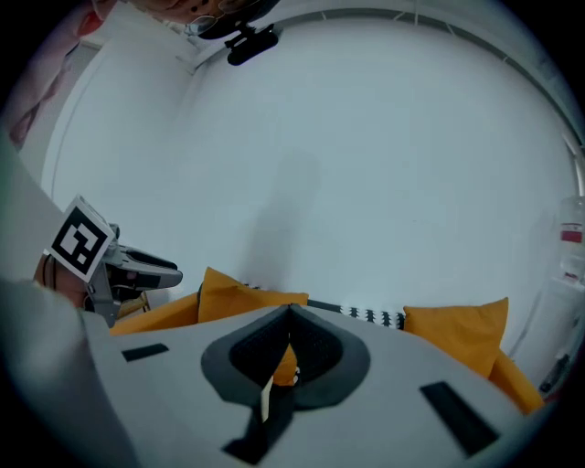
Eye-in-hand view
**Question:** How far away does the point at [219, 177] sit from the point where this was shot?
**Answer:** approx. 27.2 in

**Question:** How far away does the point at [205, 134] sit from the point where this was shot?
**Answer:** approx. 28.5 in

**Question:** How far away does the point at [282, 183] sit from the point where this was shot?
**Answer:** approx. 22.4 in

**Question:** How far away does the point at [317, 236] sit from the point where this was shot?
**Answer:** approx. 21.1 in

